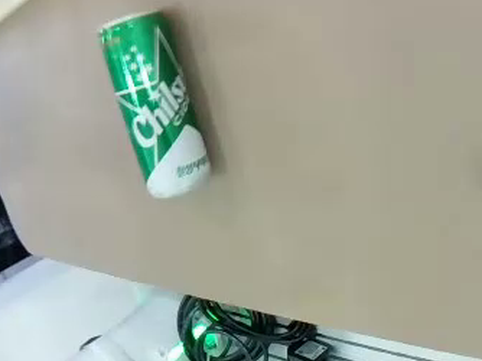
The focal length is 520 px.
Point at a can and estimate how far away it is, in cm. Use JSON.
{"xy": [155, 104], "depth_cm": 35.0}
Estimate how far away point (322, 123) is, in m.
0.32
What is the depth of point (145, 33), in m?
0.33
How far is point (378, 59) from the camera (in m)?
0.28
